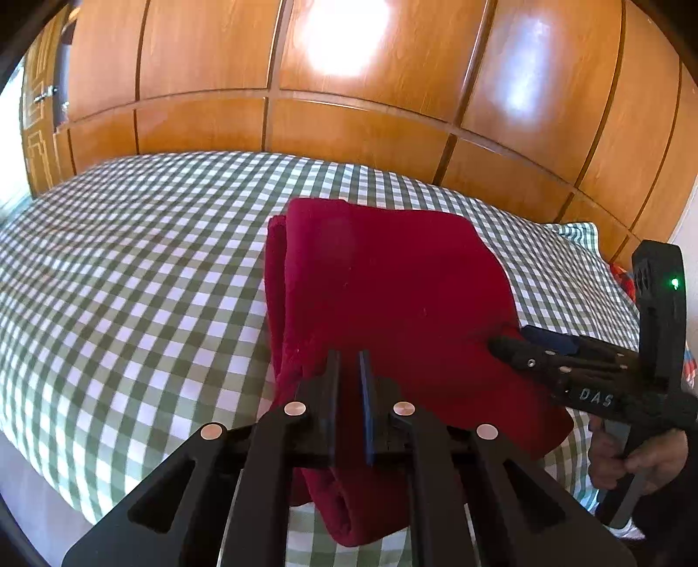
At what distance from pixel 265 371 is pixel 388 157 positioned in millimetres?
532

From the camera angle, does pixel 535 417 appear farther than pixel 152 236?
No

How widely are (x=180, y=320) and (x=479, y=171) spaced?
25.62 inches

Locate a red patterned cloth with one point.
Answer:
[624, 279]

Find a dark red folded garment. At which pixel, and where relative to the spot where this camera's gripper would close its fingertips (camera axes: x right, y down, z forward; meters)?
(384, 288), offset (0.023, -0.035, 0.040)

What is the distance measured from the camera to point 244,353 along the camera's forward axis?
0.20 meters

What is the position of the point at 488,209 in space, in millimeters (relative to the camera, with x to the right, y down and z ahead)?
(310, -177, 514)

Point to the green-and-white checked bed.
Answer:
(131, 279)

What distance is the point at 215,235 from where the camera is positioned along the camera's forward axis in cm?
29.1

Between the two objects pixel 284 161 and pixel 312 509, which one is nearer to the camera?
pixel 312 509

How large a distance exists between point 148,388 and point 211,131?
595 mm

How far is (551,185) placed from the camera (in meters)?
0.52

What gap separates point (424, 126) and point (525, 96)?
270 mm

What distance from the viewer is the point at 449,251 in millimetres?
213

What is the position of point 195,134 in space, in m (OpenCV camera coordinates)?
(-0.376, -0.380, 0.494)

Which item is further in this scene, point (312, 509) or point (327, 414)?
point (312, 509)

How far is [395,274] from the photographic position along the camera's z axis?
0.18 m

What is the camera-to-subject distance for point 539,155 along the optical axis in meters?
0.47

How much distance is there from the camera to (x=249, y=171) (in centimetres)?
42.0

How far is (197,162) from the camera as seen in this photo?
411 mm
